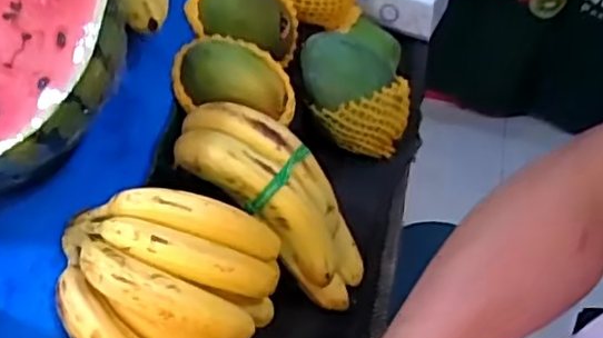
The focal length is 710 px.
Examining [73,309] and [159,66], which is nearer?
[73,309]

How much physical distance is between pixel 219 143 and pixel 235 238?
10.7 centimetres

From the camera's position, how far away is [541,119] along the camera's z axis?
6.701ft

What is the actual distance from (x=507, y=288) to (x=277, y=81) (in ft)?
1.307

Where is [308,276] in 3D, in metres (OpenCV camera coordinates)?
(0.007, 0.105, 0.686)

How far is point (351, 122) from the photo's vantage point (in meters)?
0.828

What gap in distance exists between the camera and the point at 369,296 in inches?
29.40

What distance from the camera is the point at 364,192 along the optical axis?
2.777 feet

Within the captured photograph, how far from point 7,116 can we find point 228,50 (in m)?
0.282

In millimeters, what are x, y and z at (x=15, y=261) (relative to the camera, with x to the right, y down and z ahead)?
(-234, 76, 567)

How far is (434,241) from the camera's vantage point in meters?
1.337

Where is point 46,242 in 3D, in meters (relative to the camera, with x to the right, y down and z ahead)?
(-0.214, 0.062, 0.583)

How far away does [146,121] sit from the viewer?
67.9 cm

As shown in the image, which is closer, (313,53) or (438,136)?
(313,53)

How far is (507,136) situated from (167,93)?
4.907 feet

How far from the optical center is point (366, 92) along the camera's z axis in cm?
82.1

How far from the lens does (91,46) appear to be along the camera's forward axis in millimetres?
538

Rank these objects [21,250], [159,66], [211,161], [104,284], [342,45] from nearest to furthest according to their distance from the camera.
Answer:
[104,284], [21,250], [211,161], [159,66], [342,45]

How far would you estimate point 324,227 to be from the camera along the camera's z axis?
26.75 inches

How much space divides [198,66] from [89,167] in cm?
16.6

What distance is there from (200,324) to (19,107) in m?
0.212

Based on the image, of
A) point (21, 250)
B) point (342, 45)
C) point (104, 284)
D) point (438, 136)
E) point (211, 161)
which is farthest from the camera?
point (438, 136)
